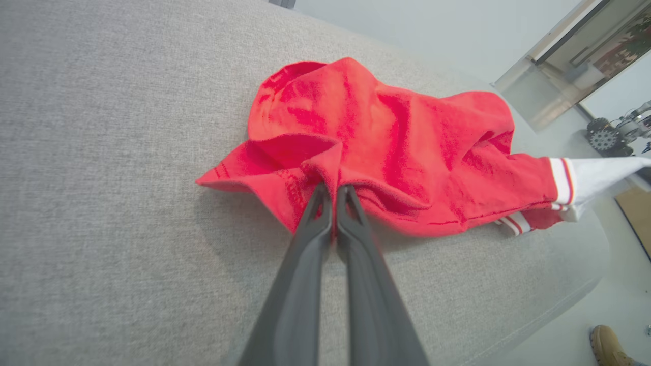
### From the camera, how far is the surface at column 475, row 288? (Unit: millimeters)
226 mm

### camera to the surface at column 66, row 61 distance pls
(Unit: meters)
0.164 m

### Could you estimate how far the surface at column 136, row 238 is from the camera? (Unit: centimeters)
13.3 cm

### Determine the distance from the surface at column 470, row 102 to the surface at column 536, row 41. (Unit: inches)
42.7 in

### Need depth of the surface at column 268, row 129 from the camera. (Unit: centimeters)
19.4 cm

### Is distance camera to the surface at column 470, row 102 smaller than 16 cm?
no

